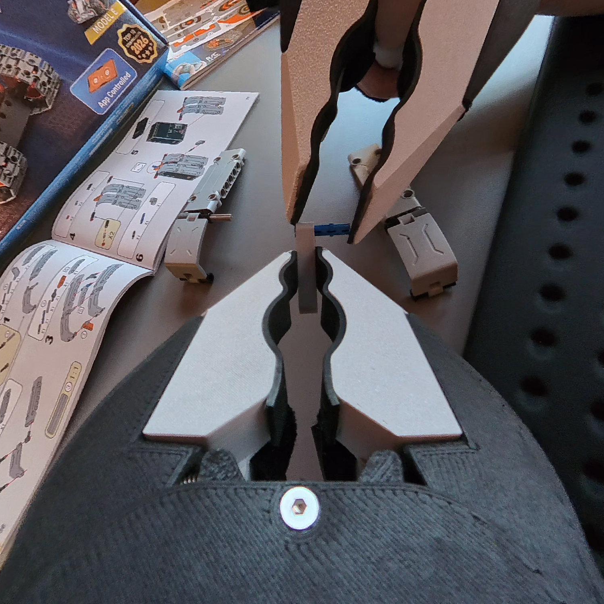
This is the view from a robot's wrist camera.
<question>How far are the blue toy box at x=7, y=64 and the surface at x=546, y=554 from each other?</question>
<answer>38.2 centimetres.</answer>
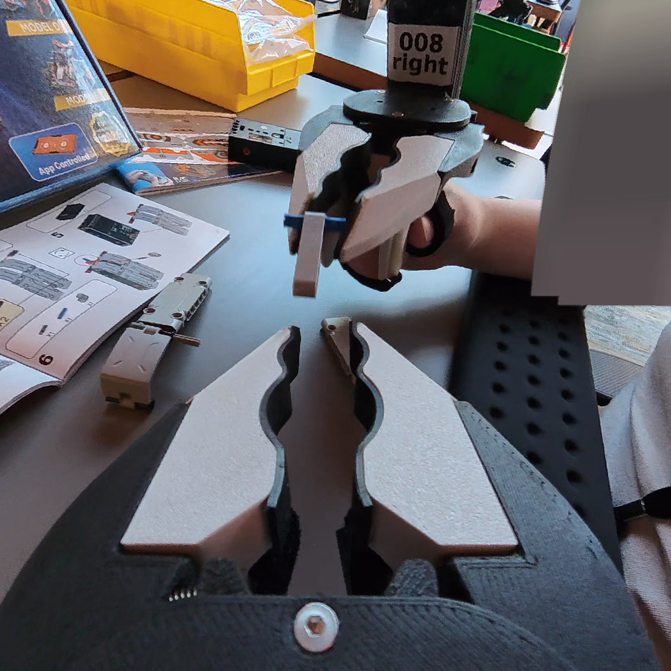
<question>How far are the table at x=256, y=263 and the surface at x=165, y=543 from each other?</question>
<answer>27.5 centimetres.</answer>
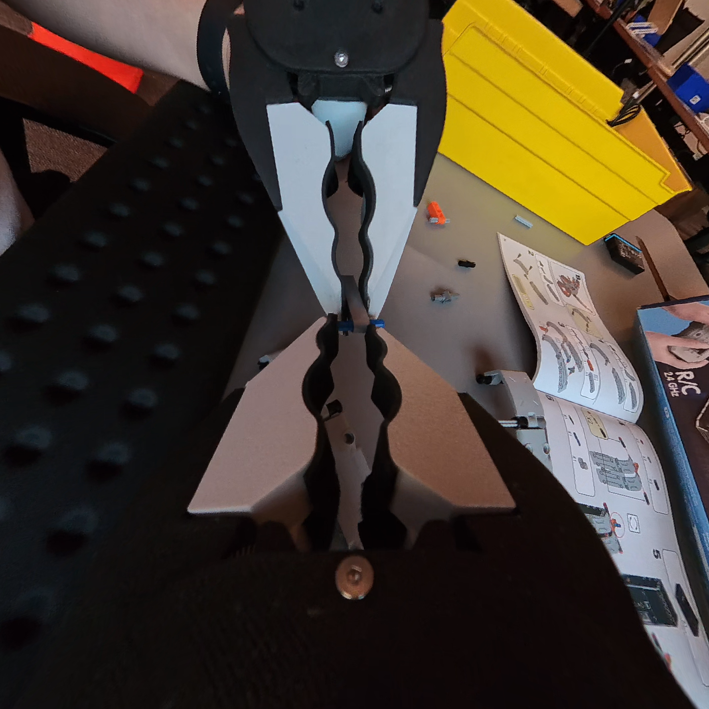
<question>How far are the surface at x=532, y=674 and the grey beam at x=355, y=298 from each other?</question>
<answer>14.0 centimetres.</answer>
